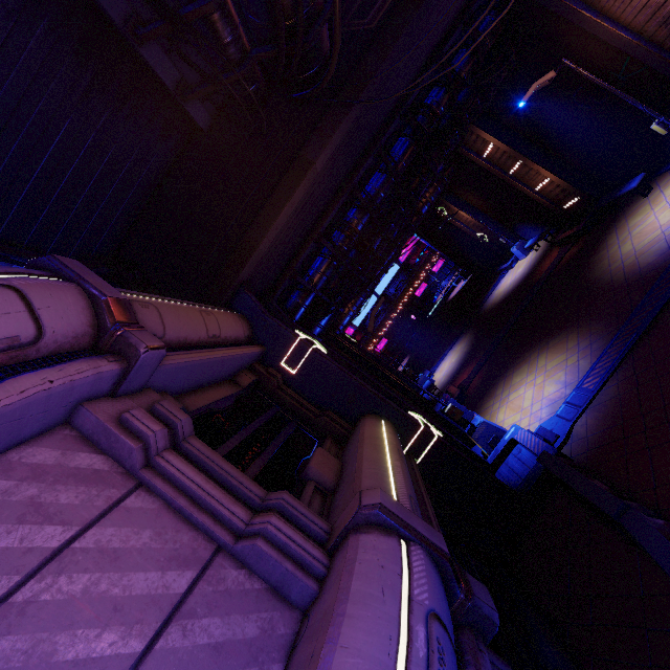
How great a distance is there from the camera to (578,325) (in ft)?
38.4

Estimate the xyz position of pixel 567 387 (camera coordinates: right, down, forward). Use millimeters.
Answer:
(6959, 1579, 10008)

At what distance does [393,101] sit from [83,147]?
848 centimetres

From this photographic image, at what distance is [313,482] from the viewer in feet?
18.0

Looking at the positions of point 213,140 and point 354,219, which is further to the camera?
point 354,219

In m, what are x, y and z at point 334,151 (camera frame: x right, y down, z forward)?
(-0.01, -4.90, 8.93)

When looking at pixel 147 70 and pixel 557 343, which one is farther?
pixel 557 343

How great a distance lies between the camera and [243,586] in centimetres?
306

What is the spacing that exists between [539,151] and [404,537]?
19.3 m

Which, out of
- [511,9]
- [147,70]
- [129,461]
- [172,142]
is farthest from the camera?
[511,9]

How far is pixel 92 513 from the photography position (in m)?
2.90

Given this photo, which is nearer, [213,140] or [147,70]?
[147,70]

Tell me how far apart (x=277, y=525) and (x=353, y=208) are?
1105 cm

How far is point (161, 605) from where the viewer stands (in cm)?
266

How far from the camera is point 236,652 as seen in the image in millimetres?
2666

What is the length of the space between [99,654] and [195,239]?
8274 mm

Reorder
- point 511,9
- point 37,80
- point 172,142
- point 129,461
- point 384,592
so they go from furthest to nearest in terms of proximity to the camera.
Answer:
1. point 511,9
2. point 172,142
3. point 37,80
4. point 129,461
5. point 384,592

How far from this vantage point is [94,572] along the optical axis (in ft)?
8.54

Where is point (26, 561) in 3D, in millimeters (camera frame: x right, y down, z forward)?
(-2274, 1672, 2471)

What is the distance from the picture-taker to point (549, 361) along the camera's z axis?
11906 mm

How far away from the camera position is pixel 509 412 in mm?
12102

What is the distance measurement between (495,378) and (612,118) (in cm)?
1115

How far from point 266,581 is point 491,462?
906 centimetres
